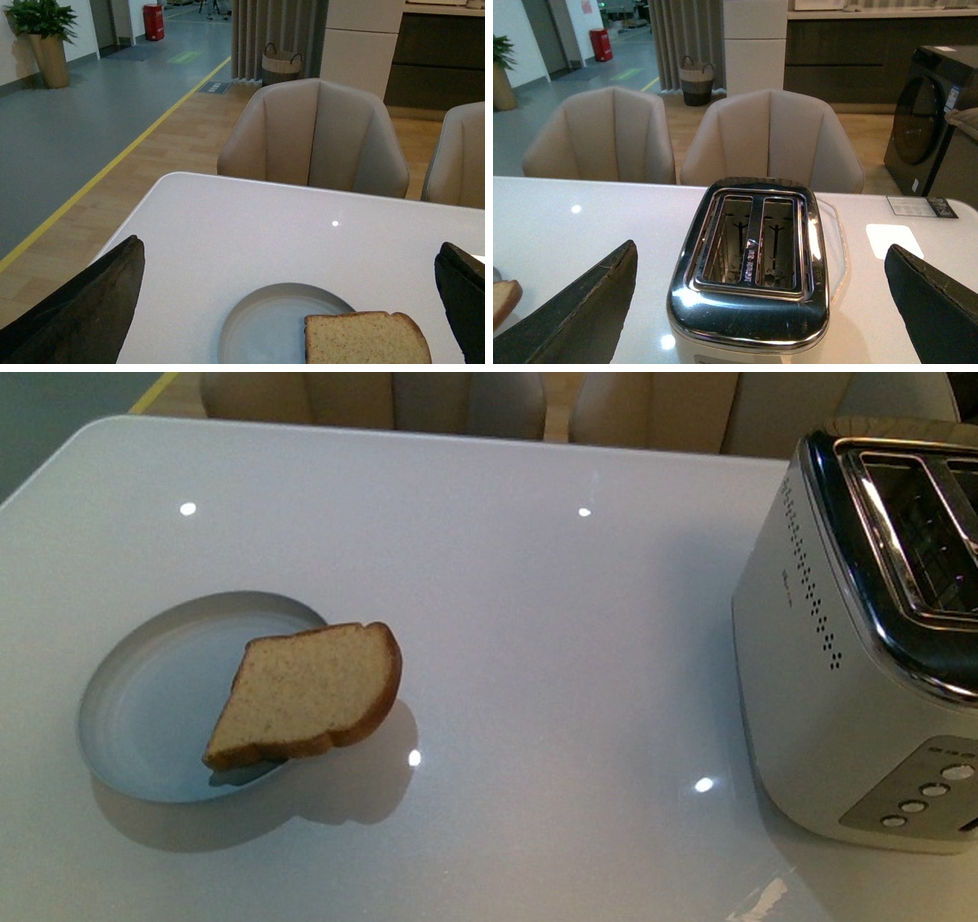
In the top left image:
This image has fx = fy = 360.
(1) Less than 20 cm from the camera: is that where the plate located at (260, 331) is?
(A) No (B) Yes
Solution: (A)
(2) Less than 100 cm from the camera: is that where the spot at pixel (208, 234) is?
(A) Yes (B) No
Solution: (A)
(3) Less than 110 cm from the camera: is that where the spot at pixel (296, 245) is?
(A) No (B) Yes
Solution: (B)
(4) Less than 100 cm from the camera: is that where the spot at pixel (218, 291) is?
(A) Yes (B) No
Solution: (A)
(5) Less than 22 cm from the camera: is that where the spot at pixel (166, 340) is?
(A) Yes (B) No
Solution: (B)
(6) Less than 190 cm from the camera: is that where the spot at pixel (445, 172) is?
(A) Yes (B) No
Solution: (A)
